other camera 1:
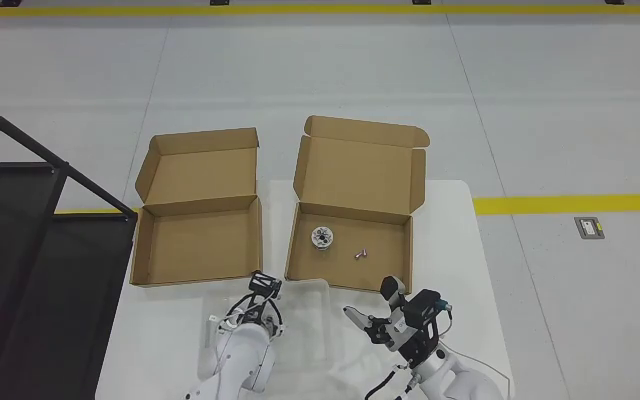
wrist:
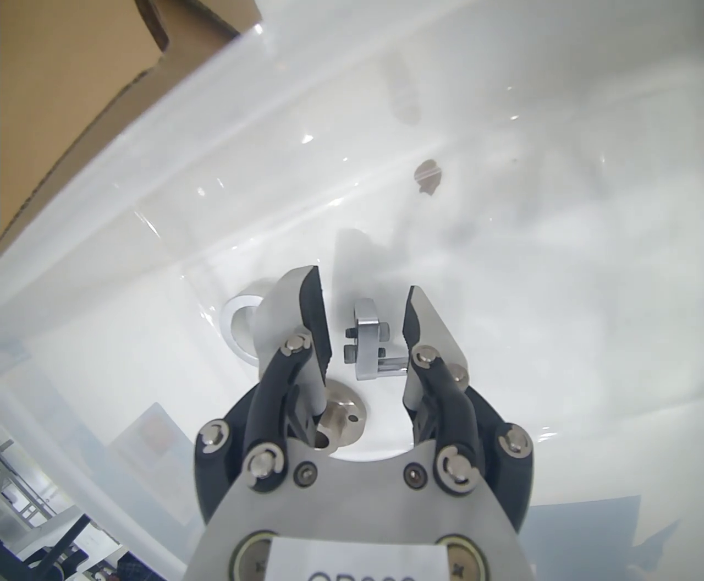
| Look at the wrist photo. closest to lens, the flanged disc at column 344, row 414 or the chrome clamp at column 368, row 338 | chrome clamp |
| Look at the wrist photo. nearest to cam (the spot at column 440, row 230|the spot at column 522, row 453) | spot at column 522, row 453 |
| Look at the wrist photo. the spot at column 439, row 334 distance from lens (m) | 0.101 |
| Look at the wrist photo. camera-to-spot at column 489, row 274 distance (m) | 0.118 |
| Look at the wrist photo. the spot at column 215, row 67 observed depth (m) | 0.108 |
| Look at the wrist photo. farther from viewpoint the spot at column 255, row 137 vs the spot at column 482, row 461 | spot at column 255, row 137 |
